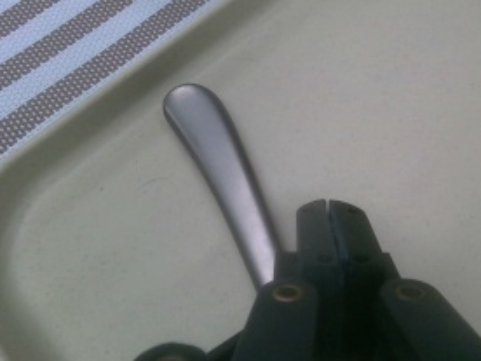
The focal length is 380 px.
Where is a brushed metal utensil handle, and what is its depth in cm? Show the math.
Location: (197, 115)
Edges: (212, 190), (251, 169)
Span in pixels = √((251 - 212)² + (190 - 169)²) = 44 px
Actual span ≈ 1.4 cm
Depth = focal length × actual span / span in pixels = 380 × 1.4 / 44 = 12.1 cm
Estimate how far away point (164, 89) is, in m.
0.130
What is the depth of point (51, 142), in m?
0.117
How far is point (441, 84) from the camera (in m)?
0.133
